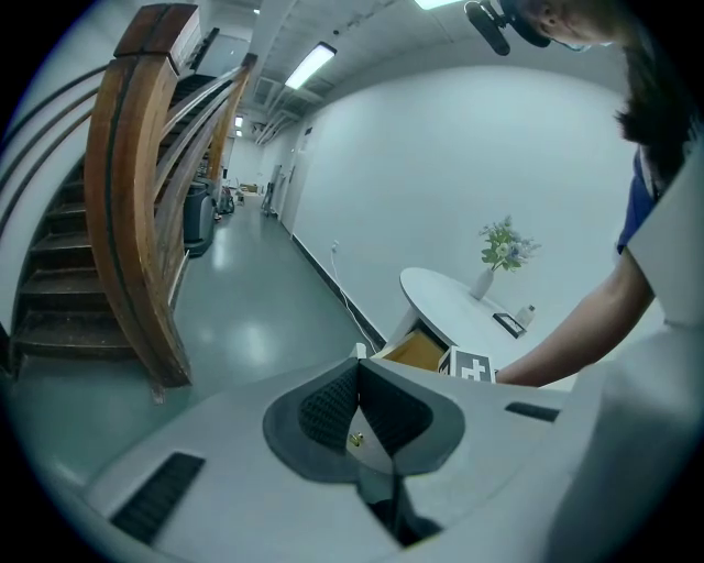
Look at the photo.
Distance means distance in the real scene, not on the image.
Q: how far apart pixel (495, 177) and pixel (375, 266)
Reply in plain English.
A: It's about 904 millimetres.
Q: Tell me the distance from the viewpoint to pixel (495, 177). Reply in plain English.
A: About 585 millimetres from the camera.
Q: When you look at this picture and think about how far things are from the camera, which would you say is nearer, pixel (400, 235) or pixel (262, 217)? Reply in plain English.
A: The nearer one is pixel (400, 235).
